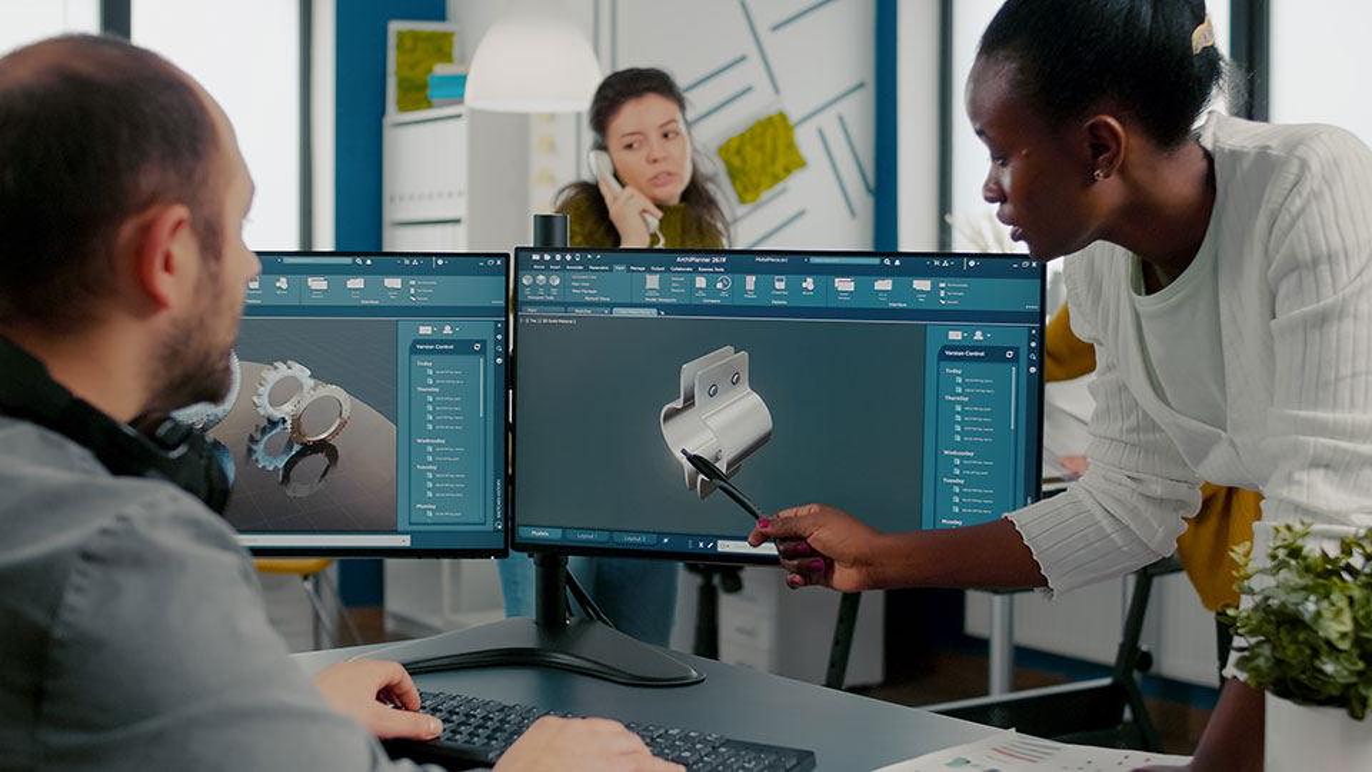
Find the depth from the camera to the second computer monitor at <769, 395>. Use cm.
207.9 centimetres
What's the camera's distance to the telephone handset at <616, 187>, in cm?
354.7 centimetres
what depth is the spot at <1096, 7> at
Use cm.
178.4 centimetres
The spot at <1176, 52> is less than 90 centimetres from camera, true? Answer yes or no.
no
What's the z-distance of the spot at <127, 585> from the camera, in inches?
52.8 inches
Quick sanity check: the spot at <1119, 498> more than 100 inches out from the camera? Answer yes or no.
no
